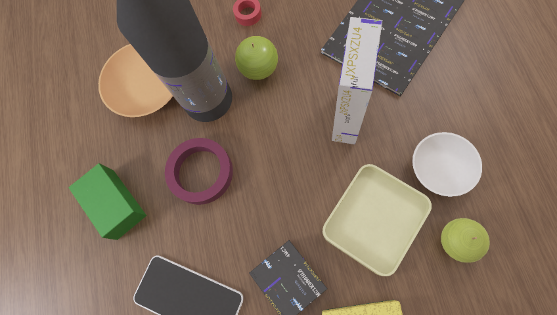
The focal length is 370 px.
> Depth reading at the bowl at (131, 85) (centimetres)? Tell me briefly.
The camera is 67.1 cm from the bowl at (131, 85).
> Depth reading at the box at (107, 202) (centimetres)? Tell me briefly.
The camera is 56.6 cm from the box at (107, 202).
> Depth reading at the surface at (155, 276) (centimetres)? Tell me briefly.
The camera is 56.4 cm from the surface at (155, 276).
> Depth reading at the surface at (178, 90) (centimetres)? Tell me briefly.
The camera is 52.9 cm from the surface at (178, 90).
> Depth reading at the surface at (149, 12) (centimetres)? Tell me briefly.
The camera is 39.4 cm from the surface at (149, 12).
